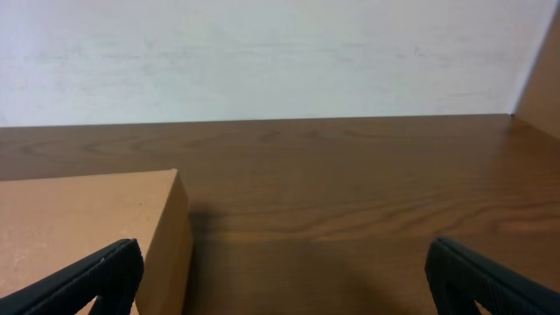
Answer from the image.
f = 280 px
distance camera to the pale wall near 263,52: 0.56 m
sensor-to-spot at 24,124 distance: 0.61 m
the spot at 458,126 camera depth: 0.59 m
